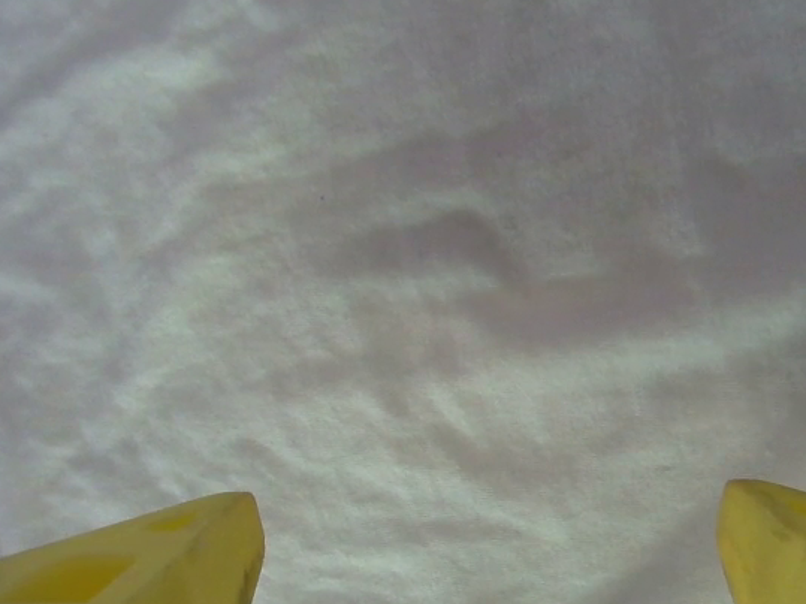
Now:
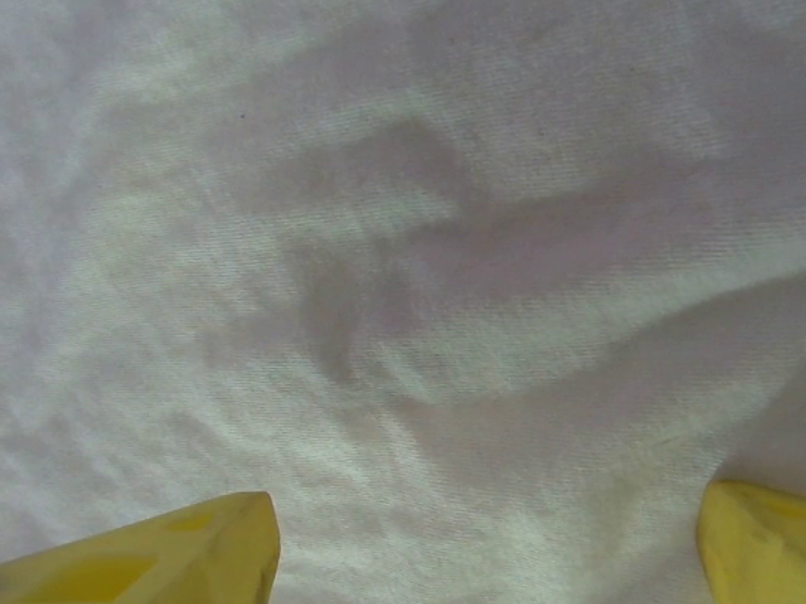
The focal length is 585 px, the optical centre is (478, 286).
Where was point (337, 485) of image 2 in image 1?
[385, 501]
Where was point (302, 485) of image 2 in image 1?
[355, 501]
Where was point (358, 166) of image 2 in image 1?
[418, 244]
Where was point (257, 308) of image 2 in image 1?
[325, 353]
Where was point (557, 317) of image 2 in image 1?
[575, 368]
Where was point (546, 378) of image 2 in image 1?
[566, 416]
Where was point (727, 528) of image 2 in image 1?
moved
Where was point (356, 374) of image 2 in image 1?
[408, 409]
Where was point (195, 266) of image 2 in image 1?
[270, 316]
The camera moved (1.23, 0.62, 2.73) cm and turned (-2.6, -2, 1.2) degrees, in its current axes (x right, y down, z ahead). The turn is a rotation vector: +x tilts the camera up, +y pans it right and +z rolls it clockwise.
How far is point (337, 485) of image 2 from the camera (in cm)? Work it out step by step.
In image 1: (385, 501)
Lens distortion: small
With the camera's turn undone = (385, 501) rotated by (2.6, 2, -1.2) degrees = (411, 472)
Shift in x = 411 - 337 = 74 px
Pixels from centre = 411 - 478 = -67 px
Depth = (focal length × move right - pixels from centre × move ahead) / shift = (585 × 1.23 - (-67) × 2.73) / 74 = (719.55 - (-182.91)) / 74 = 902.46 / 74 = 12.2 cm
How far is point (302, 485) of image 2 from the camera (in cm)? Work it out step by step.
In image 1: (355, 501)
Lens distortion: small
With the camera's turn undone = (355, 501) rotated by (2.6, 2, -1.2) degrees = (382, 472)
Shift in x = 382 - 302 = 80 px
Pixels from centre = 382 - 478 = -96 px
Depth = (focal length × move right - pixels from centre × move ahead) / shift = (585 × 1.23 - (-96) × 2.73) / 80 = (719.55 - (-262.08)) / 80 = 981.63 / 80 = 12.3 cm
